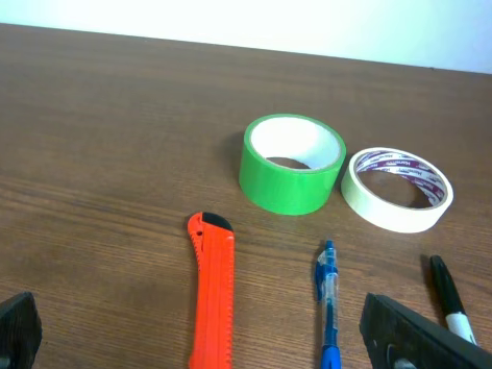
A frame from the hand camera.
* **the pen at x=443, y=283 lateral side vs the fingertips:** Right.
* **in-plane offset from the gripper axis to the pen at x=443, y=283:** Right: 178 millimetres, down: 98 millimetres.
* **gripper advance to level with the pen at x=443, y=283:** 127 millimetres.
